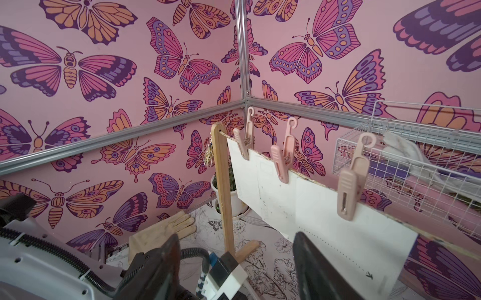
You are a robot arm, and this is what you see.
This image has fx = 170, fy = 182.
### How much farther forward along the gripper's pointing direction is the pale clothespin at (353, 176) than the fingertips?
49 mm

### What's the sideways correction so the jaws line up with the pale clothespin at (353, 176)?
right by 92 mm

### I'm the arm. In my wrist camera, how far is the pale clothespin at (353, 176) above or below where I'm pointing?
up by 8 mm

